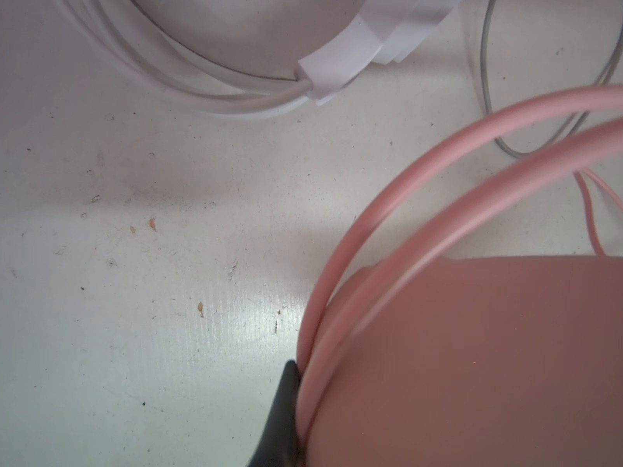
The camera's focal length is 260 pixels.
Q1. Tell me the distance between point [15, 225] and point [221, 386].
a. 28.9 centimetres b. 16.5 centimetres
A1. b. 16.5 centimetres

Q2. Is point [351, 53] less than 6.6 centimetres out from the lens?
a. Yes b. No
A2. b. No

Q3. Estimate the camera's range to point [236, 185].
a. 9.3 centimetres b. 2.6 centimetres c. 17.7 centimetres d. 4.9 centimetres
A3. c. 17.7 centimetres

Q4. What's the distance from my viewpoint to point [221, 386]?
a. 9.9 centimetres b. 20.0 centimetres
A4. b. 20.0 centimetres

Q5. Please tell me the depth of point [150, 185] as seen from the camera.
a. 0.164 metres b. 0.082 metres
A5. a. 0.164 metres

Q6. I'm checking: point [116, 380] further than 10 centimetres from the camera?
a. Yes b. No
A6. a. Yes

